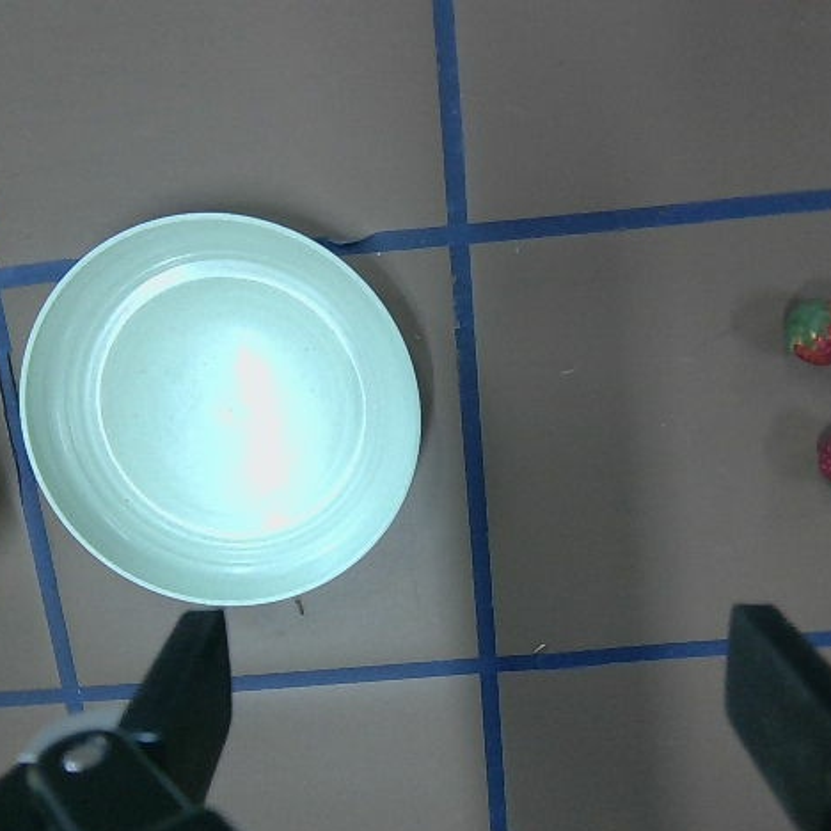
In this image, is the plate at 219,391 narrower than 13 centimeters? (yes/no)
No
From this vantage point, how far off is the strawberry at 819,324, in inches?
15.7
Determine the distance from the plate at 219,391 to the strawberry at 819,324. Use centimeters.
29.7
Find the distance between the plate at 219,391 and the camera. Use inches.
16.7
